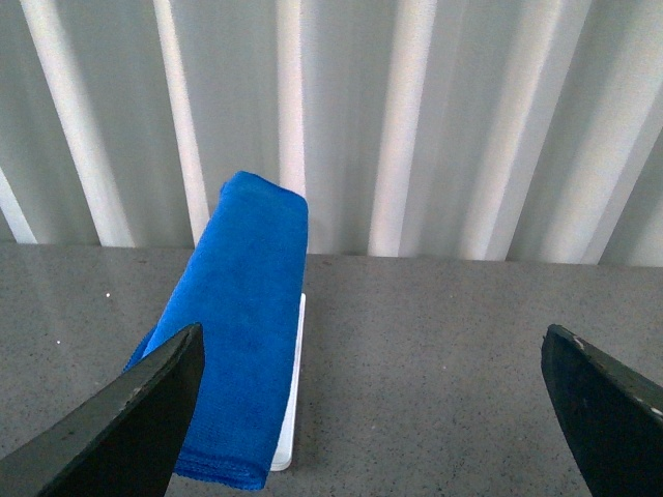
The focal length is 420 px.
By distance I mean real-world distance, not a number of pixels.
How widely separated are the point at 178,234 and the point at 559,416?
694mm

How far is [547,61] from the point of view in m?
0.511

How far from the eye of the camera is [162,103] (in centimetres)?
58.1

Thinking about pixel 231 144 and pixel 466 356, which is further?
pixel 231 144

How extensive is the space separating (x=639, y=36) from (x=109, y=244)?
2.645ft

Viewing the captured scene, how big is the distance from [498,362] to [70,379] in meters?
0.484

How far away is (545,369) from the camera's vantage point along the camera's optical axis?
101 millimetres

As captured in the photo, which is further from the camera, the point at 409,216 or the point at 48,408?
the point at 409,216

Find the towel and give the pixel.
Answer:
(239, 321)

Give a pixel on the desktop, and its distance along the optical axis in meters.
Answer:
[435,361], 0.487 meters

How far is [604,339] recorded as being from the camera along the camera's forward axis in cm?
53.6

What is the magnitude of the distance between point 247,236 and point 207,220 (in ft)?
0.920

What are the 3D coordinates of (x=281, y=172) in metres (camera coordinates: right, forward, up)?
(-0.075, 0.621, 0.124)

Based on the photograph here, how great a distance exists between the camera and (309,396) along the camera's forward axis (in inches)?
17.24

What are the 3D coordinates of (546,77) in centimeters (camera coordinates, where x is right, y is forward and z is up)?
(27.5, 52.4, 22.8)

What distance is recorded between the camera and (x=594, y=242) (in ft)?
2.228

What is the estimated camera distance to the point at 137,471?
7.3cm

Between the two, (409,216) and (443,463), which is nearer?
(443,463)

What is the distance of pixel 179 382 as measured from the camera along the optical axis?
0.086 metres
